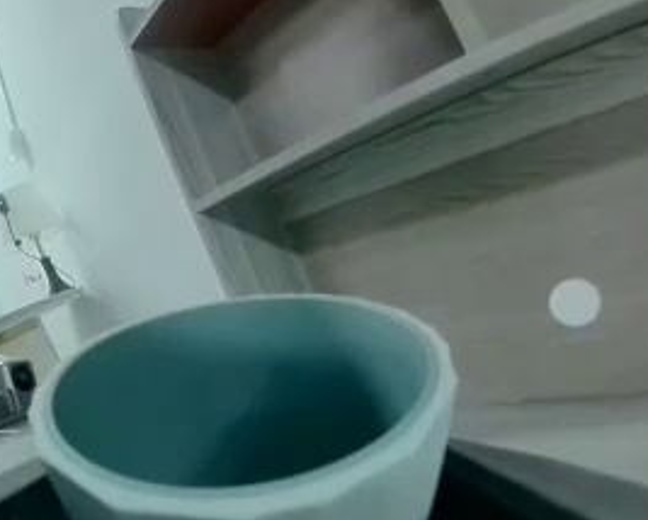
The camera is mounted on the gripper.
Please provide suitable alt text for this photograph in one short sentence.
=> An empty round container stands before a wooden shelving unit.
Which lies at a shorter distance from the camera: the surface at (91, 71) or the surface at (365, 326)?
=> The surface at (365, 326) is closer to the camera.
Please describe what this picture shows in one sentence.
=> The picture shows a tilted close-up view of an empty pale teal container with a faceted exterior, with greyish wooden shelves behind it and a white wall and a lamp to the left.
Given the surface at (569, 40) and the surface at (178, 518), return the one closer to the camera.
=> Going with the surface at (178, 518).
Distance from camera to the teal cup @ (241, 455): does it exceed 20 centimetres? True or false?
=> False
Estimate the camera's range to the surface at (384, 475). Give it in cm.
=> 5.5 centimetres, roughly.
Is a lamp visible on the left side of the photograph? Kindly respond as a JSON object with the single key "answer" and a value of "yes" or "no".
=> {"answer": "yes"}
